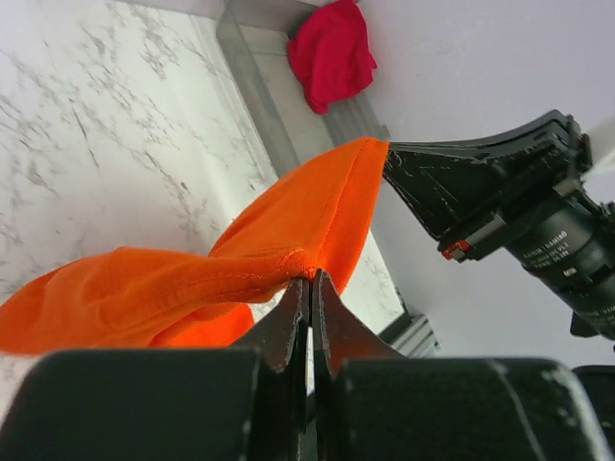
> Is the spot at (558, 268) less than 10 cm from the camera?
No.
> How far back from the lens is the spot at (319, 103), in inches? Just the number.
33.5
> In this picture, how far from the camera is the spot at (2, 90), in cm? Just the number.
46.6
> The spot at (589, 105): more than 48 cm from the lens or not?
Yes.
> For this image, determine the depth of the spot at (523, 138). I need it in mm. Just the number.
225
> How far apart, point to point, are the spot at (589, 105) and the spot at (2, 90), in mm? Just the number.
850
